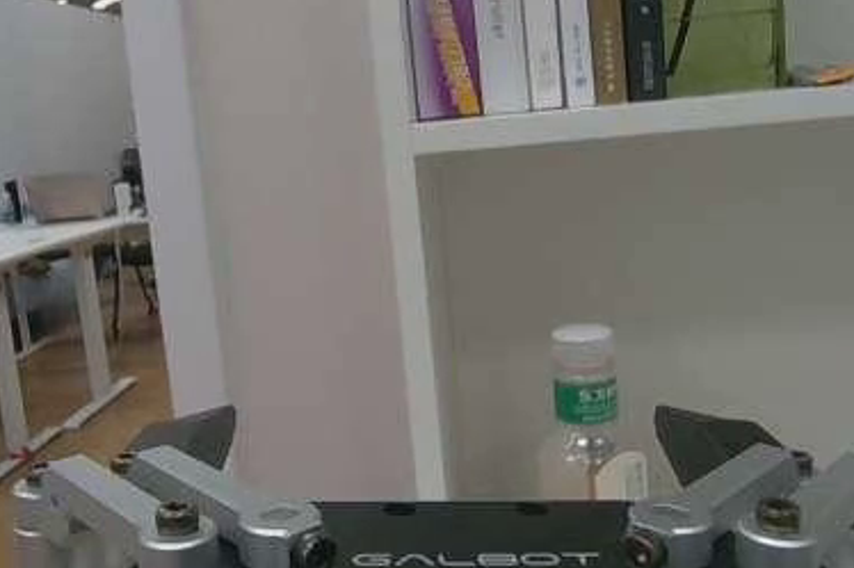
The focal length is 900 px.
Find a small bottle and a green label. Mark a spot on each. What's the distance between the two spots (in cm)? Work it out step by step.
Small bottle: pixel (583, 347), depth ≈ 56.4 cm
Green label: pixel (583, 400), depth ≈ 56.7 cm
Offset across the image ≈ 3.4 cm
Depth offset = 56.7 - 56.4 = 0.3 cm
Straight-line distance = √(offset across the image² + depth offset²) = √(3.4² + 0.3²) = 3.4 cm
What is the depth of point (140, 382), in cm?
398.5
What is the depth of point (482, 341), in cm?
79.6
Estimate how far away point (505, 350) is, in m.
0.796
